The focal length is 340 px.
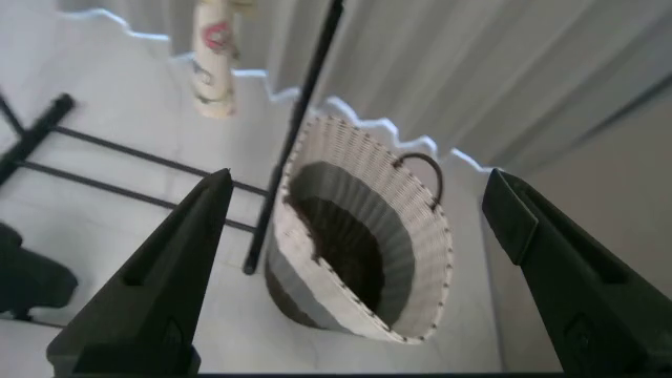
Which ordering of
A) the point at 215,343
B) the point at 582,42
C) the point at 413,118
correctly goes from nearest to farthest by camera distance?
1. the point at 215,343
2. the point at 582,42
3. the point at 413,118

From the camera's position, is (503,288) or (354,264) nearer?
(354,264)

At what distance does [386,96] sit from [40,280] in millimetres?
1215

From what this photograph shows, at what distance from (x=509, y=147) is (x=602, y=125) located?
346 mm

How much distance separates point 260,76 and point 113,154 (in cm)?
64.6

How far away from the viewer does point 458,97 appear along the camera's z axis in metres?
1.342

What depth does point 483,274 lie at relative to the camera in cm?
131.2

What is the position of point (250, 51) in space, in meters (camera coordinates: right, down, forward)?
(-0.327, -0.538, 1.352)

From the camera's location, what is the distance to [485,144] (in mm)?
1504

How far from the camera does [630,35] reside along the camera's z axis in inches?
42.60

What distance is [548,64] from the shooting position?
1.186 meters

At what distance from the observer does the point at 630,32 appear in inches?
42.33

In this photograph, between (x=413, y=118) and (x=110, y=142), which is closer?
(x=110, y=142)

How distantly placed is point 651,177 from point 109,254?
59.24 inches

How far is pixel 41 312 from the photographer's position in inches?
31.71

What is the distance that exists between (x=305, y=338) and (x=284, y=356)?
0.246 feet

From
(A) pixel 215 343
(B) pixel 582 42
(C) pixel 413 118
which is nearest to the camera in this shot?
(A) pixel 215 343

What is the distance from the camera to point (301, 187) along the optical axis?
3.194 feet

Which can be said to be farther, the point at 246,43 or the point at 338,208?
the point at 246,43

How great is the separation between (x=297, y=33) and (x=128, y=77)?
0.630 metres

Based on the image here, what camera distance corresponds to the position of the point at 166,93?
4.081ft

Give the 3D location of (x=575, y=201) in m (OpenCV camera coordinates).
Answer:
(0.801, 0.044, 1.116)

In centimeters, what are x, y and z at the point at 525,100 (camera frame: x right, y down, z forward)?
(74.1, -33.7, 130.7)
